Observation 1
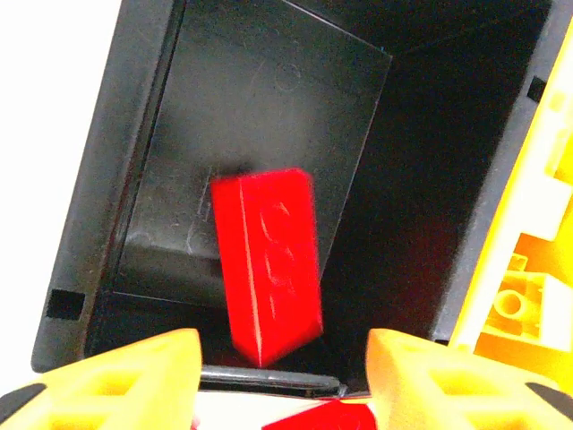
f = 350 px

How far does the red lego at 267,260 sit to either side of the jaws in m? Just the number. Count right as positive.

-0.006

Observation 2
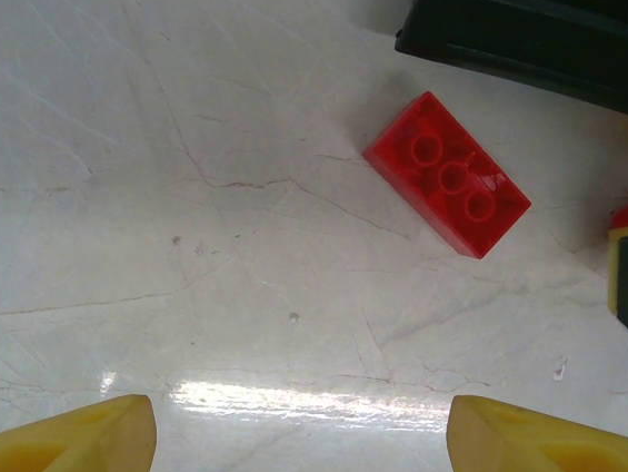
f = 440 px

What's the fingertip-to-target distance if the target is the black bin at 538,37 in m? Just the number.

0.153

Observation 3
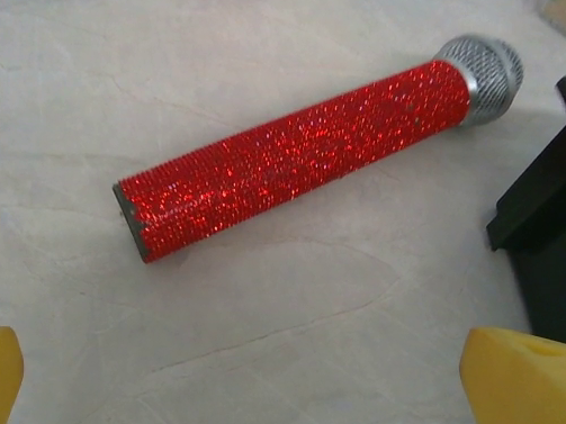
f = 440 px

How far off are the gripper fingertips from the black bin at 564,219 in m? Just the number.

0.154

